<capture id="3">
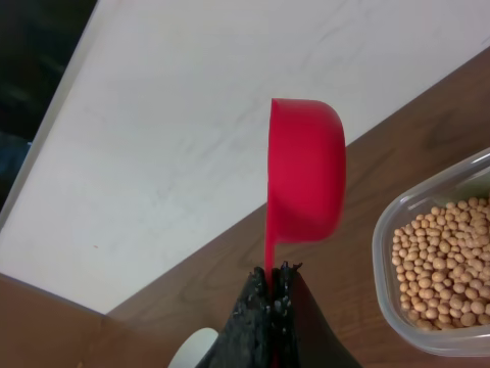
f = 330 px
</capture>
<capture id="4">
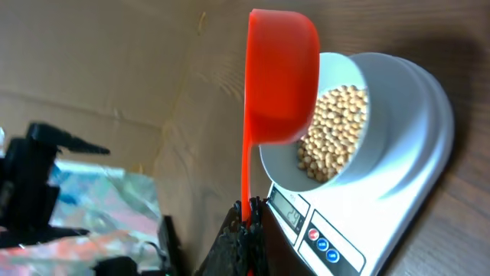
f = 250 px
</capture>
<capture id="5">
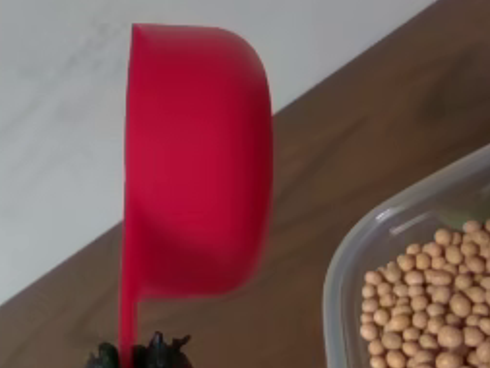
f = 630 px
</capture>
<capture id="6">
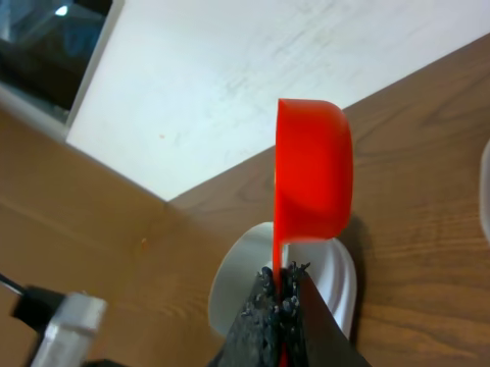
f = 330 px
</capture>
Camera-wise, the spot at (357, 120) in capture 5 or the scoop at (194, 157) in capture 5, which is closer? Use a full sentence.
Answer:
The nearer to the camera, of the spot at (357, 120) in capture 5 and the scoop at (194, 157) in capture 5, is the scoop at (194, 157) in capture 5.
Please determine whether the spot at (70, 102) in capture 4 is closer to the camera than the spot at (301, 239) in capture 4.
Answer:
no
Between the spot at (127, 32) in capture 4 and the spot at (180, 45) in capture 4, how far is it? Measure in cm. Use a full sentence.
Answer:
The distance separating the spot at (180, 45) in capture 4 and the spot at (127, 32) in capture 4 is roughly 17.5 cm.
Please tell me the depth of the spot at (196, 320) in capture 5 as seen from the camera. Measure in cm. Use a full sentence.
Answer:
Along the camera's viewing axis, the spot at (196, 320) in capture 5 is 42.8 cm out.
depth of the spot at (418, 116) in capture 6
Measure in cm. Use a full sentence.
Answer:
Measured from the camera, the spot at (418, 116) in capture 6 is 37.7 cm away.
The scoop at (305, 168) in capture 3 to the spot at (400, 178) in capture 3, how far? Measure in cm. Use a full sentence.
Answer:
A straight line from the scoop at (305, 168) in capture 3 to the spot at (400, 178) in capture 3 would be 30.4 cm long.
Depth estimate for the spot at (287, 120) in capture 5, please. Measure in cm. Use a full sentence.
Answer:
The distance from the camera to the spot at (287, 120) in capture 5 is 49.2 cm.
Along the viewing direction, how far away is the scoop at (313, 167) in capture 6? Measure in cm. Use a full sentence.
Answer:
The scoop at (313, 167) in capture 6 has a depth from the camera of 9.1 cm.
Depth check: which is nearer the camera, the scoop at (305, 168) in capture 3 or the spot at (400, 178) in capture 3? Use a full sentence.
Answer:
Of the two, the scoop at (305, 168) in capture 3 and the spot at (400, 178) in capture 3, the one nearest the camera is the scoop at (305, 168) in capture 3.
